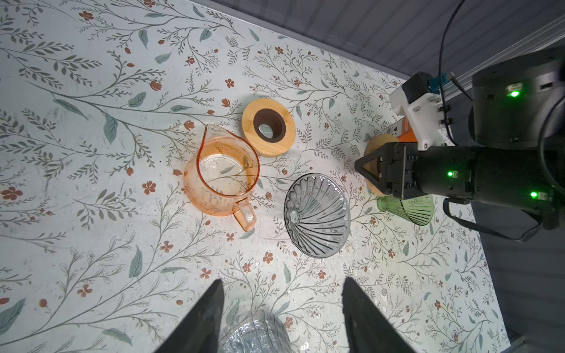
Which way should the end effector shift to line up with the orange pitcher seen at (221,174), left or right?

left

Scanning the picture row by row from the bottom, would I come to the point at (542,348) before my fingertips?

yes

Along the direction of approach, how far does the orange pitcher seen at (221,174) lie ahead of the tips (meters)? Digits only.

0.226

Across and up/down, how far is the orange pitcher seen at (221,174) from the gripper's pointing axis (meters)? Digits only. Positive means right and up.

[-0.095, -0.052]

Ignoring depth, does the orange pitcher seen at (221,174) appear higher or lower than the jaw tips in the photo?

higher

